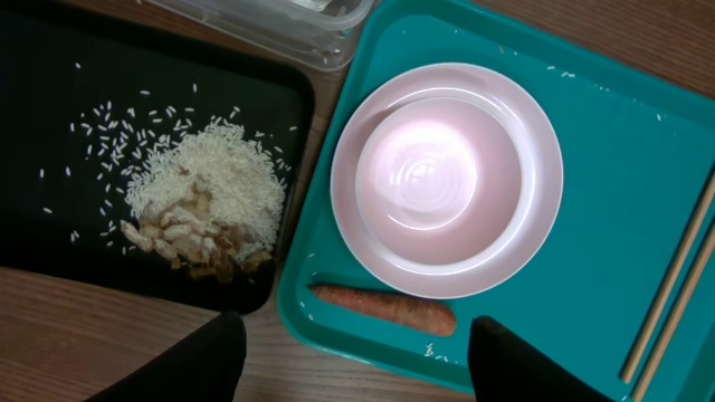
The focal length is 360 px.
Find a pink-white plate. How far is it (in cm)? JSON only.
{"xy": [536, 168], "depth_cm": 29.7}
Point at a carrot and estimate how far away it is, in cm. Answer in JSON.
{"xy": [385, 310], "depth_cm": 29.7}
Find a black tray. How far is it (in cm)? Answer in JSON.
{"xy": [67, 225], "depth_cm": 29.0}
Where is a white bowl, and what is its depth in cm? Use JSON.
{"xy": [430, 168], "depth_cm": 29.4}
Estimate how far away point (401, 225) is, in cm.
30.0
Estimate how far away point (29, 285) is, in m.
0.296
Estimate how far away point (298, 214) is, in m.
0.302
